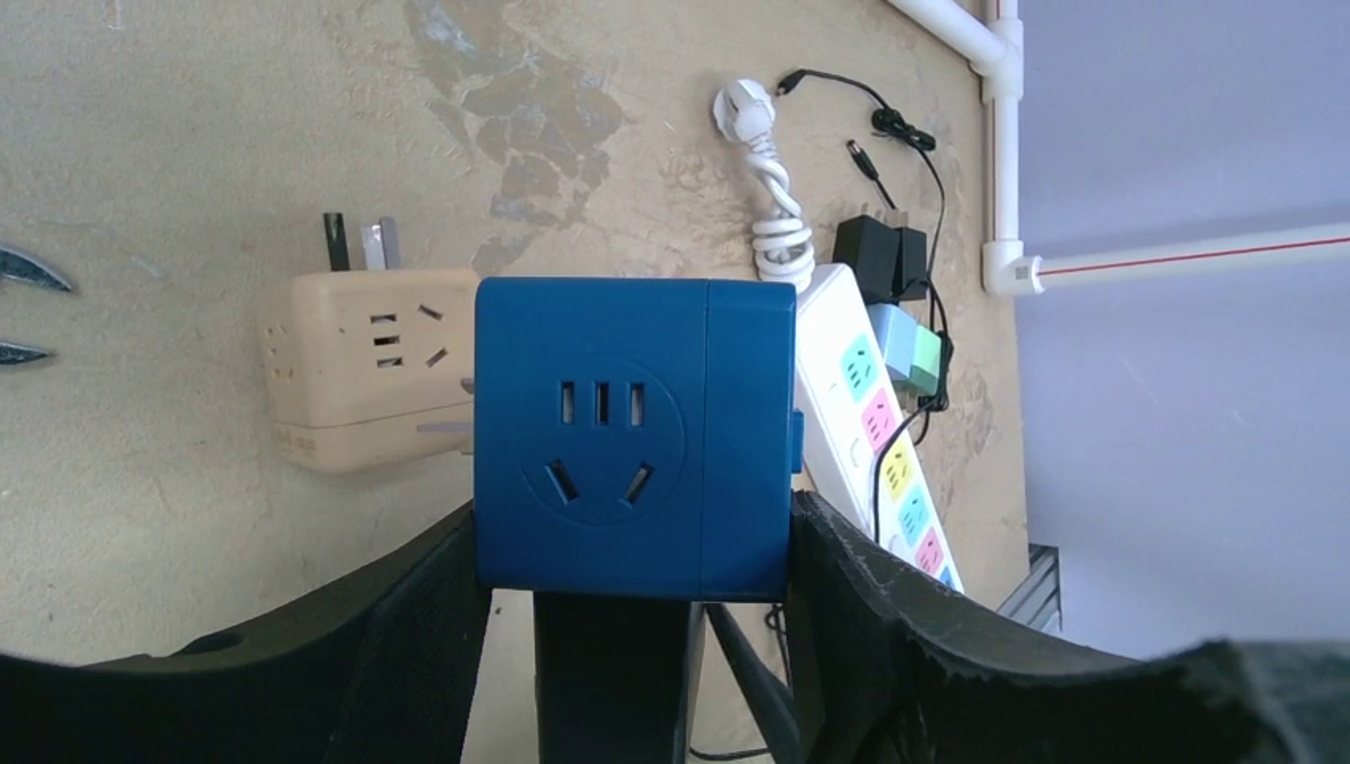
Write the position of the blue cube socket adapter relative to the camera as x, y, z, in centimetres, using the axes x right, y down, z forward.
=> [-0.9, 0.6, 12.1]
If the camera's axes are x right, y down, z forward, what are the coordinates of the beige cube socket relative to the camera, in centimetres?
=> [-9.1, -1.6, 19.3]
